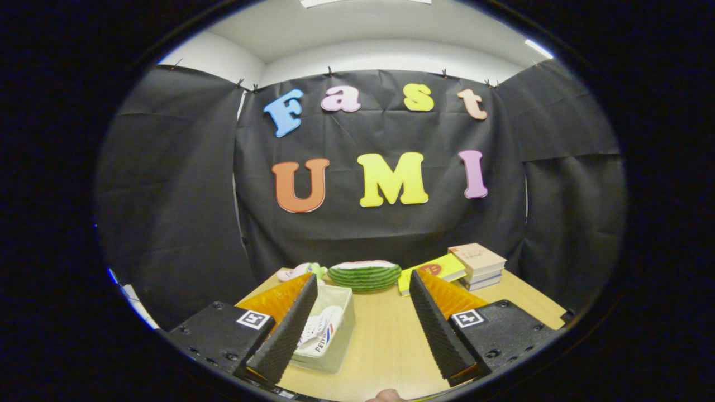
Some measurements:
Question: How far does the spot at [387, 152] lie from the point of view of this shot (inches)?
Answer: Approximately 35.4 inches.

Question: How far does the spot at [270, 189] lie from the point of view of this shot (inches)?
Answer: Approximately 36.3 inches.

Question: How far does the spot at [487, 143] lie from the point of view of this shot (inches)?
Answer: Approximately 33.6 inches.

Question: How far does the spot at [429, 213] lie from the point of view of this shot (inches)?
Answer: Approximately 34.9 inches.

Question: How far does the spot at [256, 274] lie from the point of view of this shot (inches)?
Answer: Approximately 36.9 inches.

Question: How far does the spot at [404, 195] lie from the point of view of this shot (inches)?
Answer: Approximately 35.3 inches.

